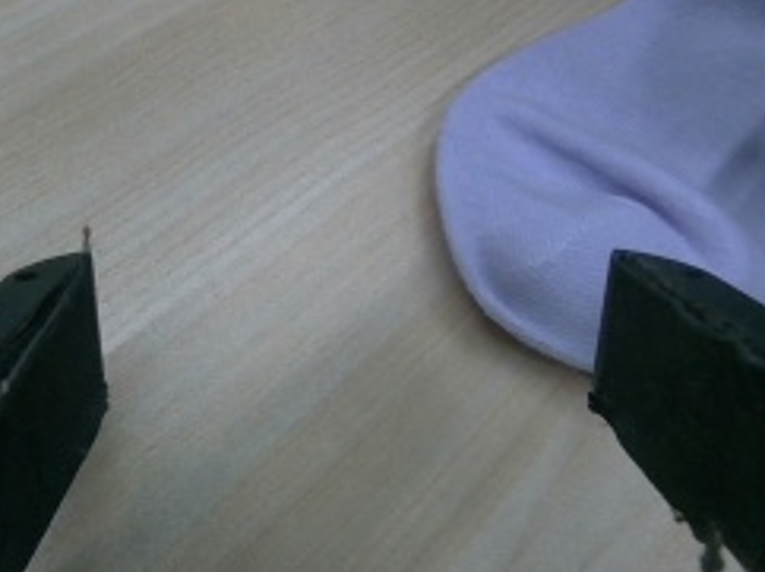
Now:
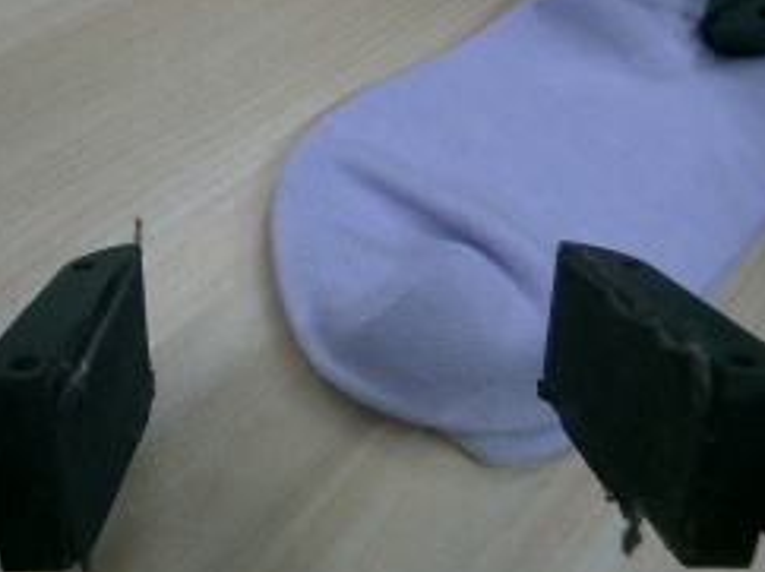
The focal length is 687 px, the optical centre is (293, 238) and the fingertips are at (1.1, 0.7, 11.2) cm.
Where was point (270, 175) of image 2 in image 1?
[431, 131]
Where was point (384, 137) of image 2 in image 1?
[542, 95]
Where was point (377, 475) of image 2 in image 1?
[552, 423]
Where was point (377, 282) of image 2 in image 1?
[547, 228]
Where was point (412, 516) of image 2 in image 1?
[592, 463]
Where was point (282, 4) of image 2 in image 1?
out of view
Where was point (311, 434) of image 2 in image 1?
[485, 383]
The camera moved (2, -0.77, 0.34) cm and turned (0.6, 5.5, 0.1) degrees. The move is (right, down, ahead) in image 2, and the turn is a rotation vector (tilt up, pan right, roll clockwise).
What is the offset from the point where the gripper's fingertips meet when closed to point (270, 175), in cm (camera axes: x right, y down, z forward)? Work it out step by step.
In image 1: (431, 131)
Lens distortion: small
Without the rotation = (431, 131) rotated by (-0.6, -5.5, -0.1) degrees = (363, 140)
Shift in x = 363 − 270 = 93 px
Pixels from centre = 363 − 293 = 70 px
Depth = (focal length × move right − pixels from centre × move ahead) ÷ shift = (687 × 2 − 70 × 0.34) ÷ 93 = (1374 − 23.8) ÷ 93 = 1350.2 ÷ 93 = 14.5 cm
Right of the camera = (x − centre x) × depth ÷ focal length = (270 − 293) × 14.5 ÷ 687 = -0.5 cm
Down from the camera = (y − centre y) × depth ÷ focal length = (175 − 238) × 14.5 ÷ 687 = -1.3 cm
Offset = (right, down, depth) − fingertips = (-0.5, -1.3, 14.5) − (1.1, 0.7, 11.2) = (-1.6, -2.0, 3.3) cm
Between the fingers? no
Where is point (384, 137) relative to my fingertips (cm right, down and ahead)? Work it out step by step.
In image 1: (542, 95)
Lens distortion: small
Without the rotation = (542, 95) rotated by (-0.6, -5.5, -0.1) degrees = (469, 106)
Shift in x = 469 − 384 = 85 px
Pixels from centre = 469 − 293 = 176 px
Depth = (focal length × move right − pixels from centre × move ahead) ÷ shift = (687 × 2 − 176 × 0.34) ÷ 85 = (1374 − 59.84) ÷ 85 = 1314.16 ÷ 85 = 15.5 cm
Right of the camera = (x − centre x) × depth ÷ focal length = (384 − 293) × 15.5 ÷ 687 = 2.1 cm
Down from the camera = (y − centre y) × depth ÷ focal length = (137 − 238) × 15.5 ÷ 687 = -2.3 cm
Offset = (right, down, depth) − fingertips = (2.1, -2.3, 15.5) − (1.1, 0.7, 11.2) = (1.0, -3.0, 4.3) cm
Between the fingers? no
